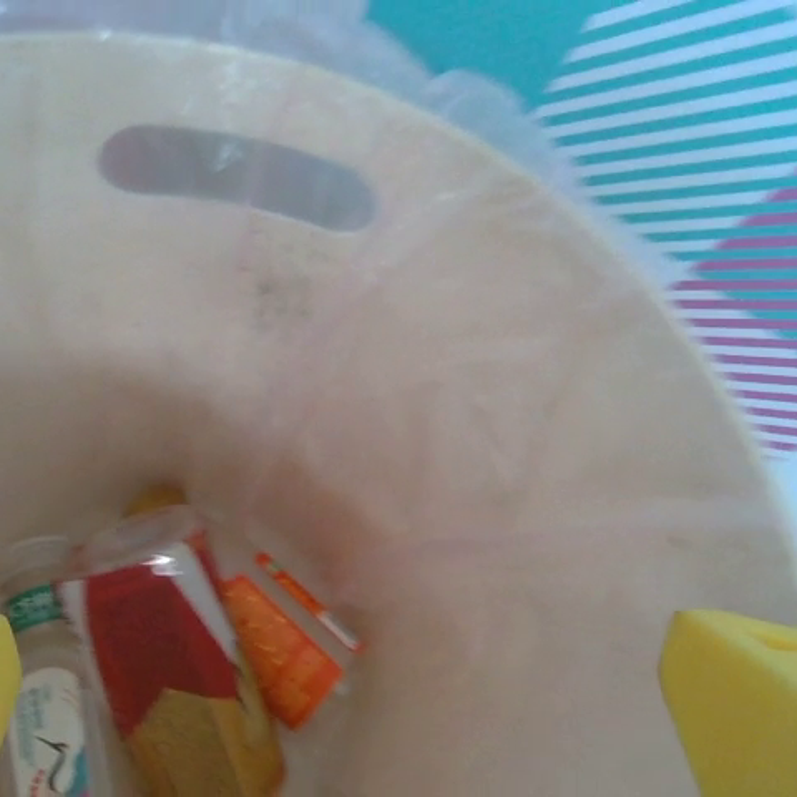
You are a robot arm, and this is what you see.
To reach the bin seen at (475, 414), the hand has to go right.
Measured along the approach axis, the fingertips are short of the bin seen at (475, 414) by 145 millimetres.
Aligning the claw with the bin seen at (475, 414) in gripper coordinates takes 52 millimetres to the right and 37 millimetres down.
